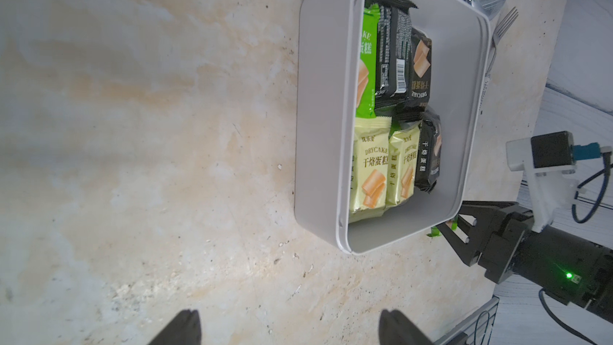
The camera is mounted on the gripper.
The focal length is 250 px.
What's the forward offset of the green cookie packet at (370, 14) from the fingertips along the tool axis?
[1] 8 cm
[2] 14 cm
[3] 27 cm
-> 2
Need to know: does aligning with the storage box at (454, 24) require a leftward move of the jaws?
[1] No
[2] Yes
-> 1
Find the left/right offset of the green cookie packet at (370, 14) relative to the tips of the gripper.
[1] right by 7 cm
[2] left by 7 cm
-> 1
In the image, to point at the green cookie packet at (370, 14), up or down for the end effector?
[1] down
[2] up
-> 2
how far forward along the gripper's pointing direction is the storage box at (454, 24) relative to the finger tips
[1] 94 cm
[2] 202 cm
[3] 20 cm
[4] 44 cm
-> 3
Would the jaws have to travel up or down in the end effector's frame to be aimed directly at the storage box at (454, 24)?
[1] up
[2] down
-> 1
